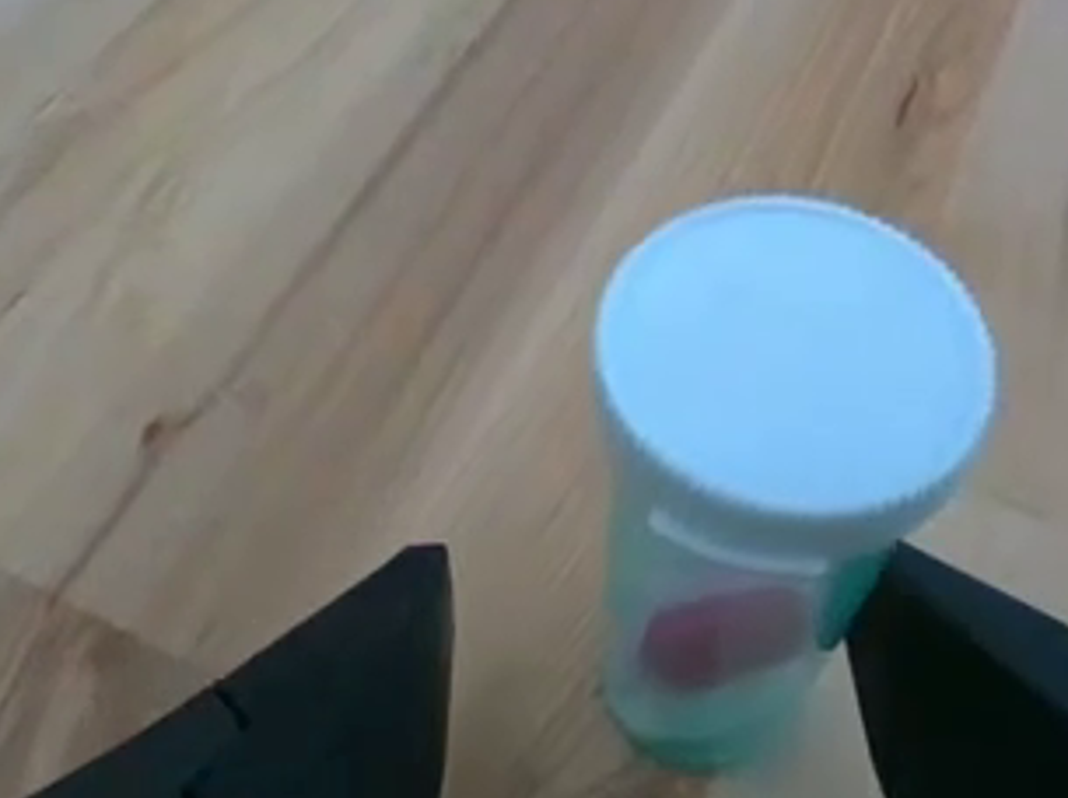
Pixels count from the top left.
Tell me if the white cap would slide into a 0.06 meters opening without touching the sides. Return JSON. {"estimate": true}
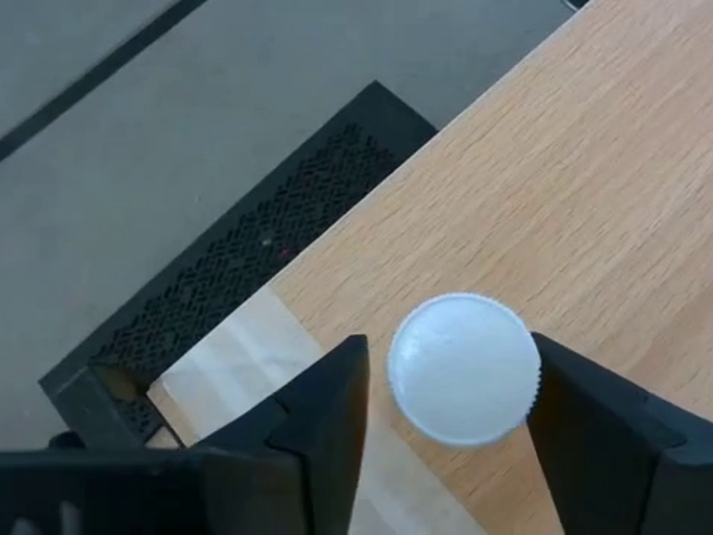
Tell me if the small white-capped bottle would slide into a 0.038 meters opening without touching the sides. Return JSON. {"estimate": true}
